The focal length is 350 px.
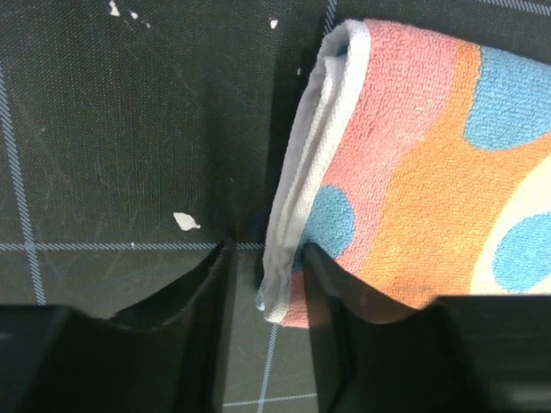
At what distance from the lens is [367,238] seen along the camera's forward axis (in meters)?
0.147

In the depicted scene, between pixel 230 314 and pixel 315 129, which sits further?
pixel 230 314

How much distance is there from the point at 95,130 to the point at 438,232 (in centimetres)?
14.3

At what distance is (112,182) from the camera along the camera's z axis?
130 millimetres

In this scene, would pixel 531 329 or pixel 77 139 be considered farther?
pixel 77 139

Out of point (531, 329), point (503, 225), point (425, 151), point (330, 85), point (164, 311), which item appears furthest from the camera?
point (503, 225)

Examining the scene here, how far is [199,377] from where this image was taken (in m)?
0.083

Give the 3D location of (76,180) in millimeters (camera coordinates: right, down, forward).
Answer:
(-72, -9, 127)

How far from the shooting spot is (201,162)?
13.4 centimetres

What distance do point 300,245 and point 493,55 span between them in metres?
0.096

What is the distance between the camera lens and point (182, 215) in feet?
0.465

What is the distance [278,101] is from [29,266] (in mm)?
117

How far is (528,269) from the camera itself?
17.7 centimetres

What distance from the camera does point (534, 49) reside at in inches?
5.57

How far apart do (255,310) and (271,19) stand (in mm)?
127

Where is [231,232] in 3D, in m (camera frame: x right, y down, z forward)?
(-0.019, 0.011, 0.150)

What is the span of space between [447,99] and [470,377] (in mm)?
108

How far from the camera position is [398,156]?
0.132 m

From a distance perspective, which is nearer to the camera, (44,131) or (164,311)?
(164,311)

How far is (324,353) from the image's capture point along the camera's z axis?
0.101 metres

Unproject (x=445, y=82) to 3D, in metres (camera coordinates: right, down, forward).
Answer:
(0.057, -0.042, 0.116)

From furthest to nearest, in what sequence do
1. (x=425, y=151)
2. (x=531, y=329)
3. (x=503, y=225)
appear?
(x=503, y=225), (x=425, y=151), (x=531, y=329)

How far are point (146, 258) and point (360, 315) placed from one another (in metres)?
0.106
